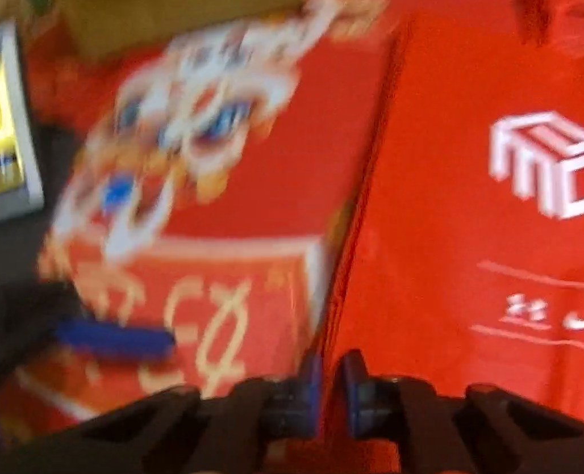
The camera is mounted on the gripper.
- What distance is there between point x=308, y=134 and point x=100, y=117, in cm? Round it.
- Approximately 25 cm.
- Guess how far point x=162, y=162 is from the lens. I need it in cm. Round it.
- 36 cm from the camera.
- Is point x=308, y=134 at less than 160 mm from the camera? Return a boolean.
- false
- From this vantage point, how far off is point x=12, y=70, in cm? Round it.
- I'd say 31 cm.
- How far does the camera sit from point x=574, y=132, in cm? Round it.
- It's 27 cm away.
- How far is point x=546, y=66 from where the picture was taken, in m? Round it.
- I'd say 0.32 m.
